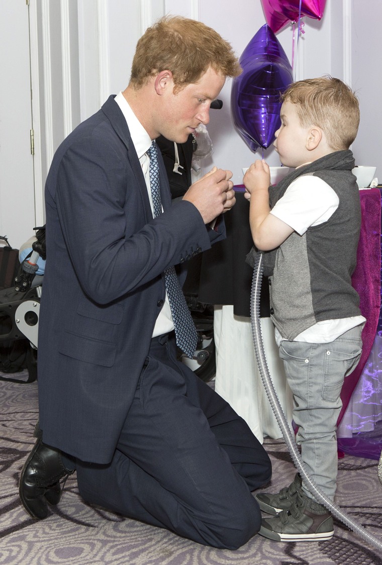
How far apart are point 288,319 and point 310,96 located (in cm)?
53

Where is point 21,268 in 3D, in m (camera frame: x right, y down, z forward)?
(-0.74, -0.06, 2.79)

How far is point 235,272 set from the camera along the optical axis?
207cm

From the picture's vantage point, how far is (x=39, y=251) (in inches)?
105

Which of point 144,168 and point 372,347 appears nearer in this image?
point 144,168

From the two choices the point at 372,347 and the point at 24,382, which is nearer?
the point at 372,347

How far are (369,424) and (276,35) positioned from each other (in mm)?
1733

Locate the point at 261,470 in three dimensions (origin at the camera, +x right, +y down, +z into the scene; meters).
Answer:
(0.20, 0.54, 1.85)

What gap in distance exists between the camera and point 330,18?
2.93 meters

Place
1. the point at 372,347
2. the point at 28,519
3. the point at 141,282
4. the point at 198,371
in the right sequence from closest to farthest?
the point at 141,282
the point at 28,519
the point at 372,347
the point at 198,371

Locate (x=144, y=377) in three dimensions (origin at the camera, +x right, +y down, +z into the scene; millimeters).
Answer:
(-114, 231, 1562)

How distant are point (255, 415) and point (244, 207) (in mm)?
727

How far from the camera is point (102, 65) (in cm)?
304

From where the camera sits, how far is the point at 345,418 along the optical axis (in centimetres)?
216

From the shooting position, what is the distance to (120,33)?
3.00m

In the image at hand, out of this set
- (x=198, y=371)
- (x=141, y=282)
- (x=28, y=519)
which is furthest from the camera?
(x=198, y=371)

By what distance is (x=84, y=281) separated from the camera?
141 centimetres

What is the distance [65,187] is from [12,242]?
7.80 ft

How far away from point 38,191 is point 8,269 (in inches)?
19.6

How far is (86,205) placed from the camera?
1371mm

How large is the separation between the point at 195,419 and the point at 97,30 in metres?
2.19

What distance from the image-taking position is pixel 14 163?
3574 mm

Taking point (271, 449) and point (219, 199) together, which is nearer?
point (219, 199)
